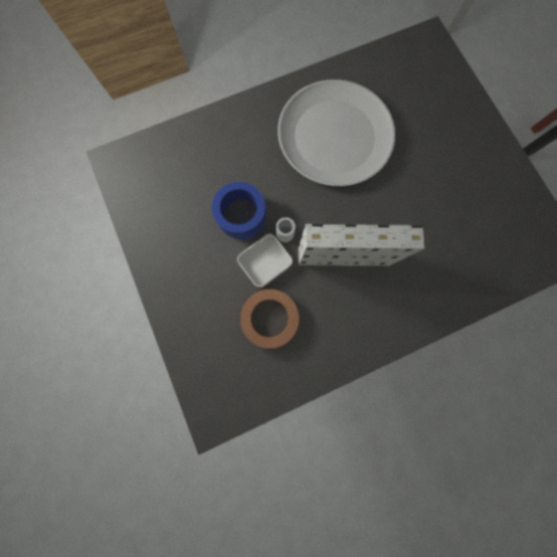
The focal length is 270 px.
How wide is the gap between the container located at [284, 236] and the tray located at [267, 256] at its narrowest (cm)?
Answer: 0.7 cm
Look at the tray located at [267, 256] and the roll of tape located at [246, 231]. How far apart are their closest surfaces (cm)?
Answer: 2.0 cm
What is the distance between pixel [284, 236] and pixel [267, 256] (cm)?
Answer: 6.3 cm
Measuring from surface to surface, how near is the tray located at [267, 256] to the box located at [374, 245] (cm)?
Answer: 1.6 cm
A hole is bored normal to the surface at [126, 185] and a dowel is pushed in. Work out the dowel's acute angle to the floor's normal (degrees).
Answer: 0 degrees
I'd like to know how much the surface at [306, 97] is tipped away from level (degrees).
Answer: 25 degrees
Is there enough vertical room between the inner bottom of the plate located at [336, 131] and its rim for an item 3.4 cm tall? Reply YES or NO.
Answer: NO
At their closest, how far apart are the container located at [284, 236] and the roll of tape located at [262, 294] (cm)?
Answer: 10.8 cm
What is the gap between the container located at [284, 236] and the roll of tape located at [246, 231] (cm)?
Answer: 3.1 cm
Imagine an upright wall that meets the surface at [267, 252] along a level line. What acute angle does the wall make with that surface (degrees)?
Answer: 90 degrees
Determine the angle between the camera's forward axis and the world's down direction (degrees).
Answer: 9 degrees
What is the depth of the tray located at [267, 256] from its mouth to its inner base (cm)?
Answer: 1.9 cm
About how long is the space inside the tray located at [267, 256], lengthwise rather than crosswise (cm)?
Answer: 8.9 cm
